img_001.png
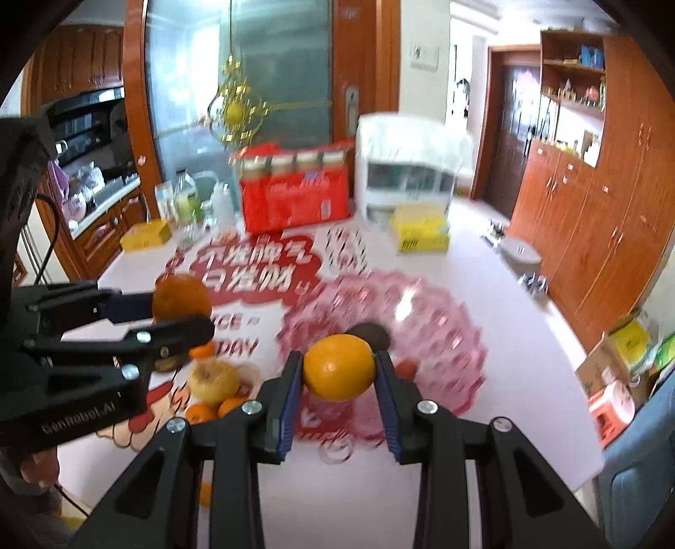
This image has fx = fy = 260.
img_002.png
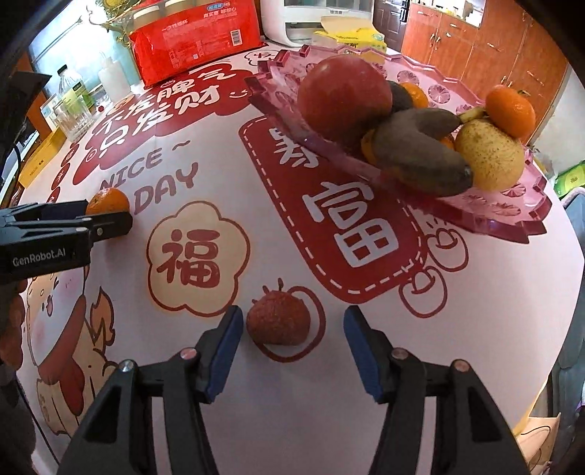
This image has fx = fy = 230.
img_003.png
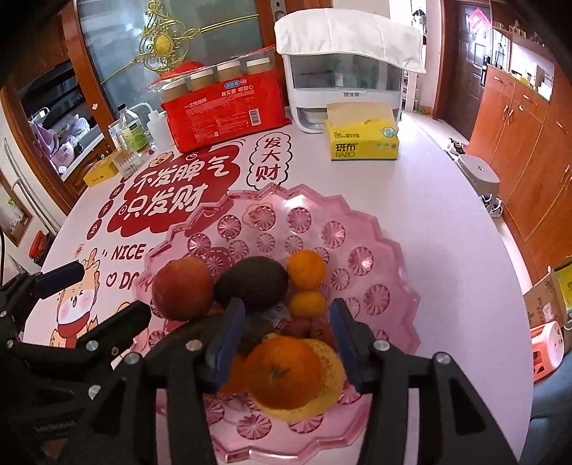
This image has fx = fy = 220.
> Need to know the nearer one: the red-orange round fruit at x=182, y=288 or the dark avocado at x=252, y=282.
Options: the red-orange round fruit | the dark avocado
the red-orange round fruit
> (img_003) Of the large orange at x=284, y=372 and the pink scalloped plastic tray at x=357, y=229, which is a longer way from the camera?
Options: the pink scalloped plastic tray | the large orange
the pink scalloped plastic tray
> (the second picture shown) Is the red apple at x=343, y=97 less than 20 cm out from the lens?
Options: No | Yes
Yes
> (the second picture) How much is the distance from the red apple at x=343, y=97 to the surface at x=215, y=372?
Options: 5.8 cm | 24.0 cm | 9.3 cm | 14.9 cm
14.9 cm
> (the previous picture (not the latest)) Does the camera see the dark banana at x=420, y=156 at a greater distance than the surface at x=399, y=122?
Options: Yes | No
No
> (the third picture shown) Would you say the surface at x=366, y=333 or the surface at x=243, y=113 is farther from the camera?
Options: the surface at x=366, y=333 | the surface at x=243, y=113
the surface at x=243, y=113
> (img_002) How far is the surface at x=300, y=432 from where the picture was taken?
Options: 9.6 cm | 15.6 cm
9.6 cm
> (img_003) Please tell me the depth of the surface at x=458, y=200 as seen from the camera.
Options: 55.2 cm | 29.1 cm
29.1 cm
